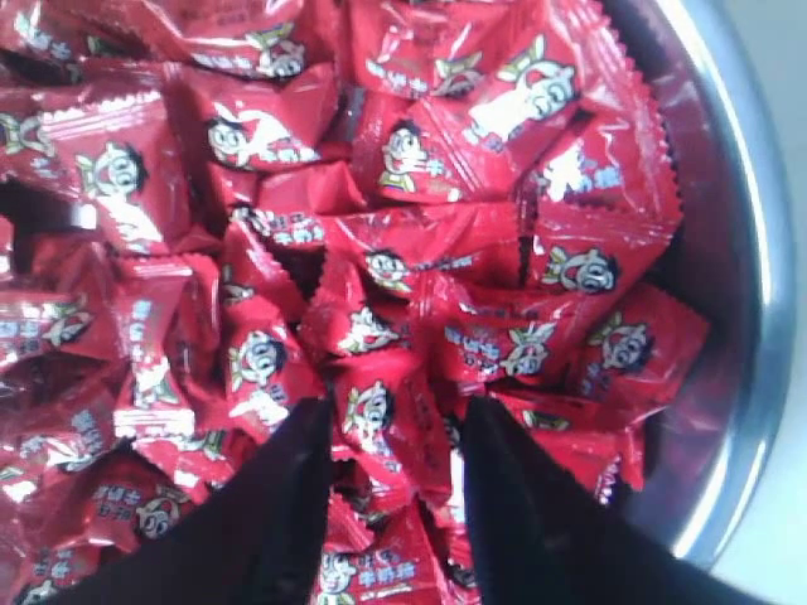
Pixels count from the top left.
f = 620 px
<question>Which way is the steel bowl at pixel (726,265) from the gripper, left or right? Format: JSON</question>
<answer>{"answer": "right"}</answer>
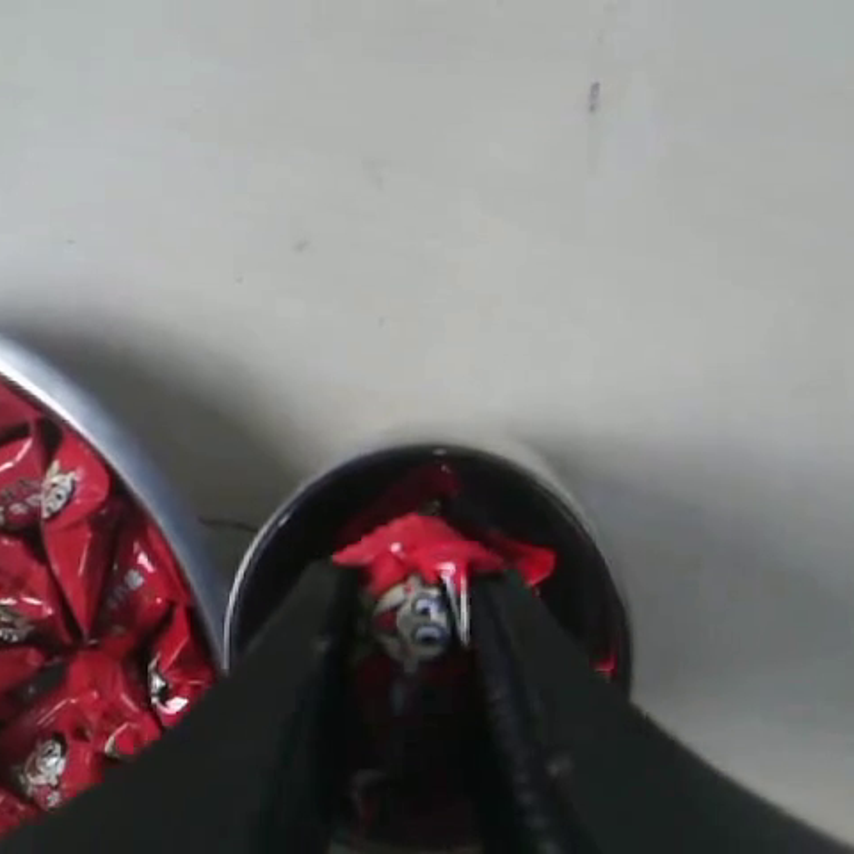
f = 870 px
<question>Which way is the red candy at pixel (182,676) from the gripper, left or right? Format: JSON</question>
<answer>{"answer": "left"}</answer>
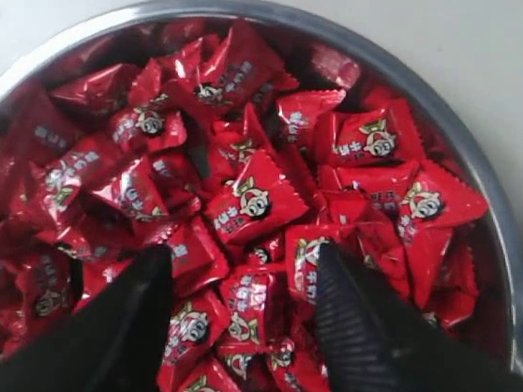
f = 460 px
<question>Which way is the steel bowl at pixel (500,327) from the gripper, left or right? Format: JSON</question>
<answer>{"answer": "right"}</answer>
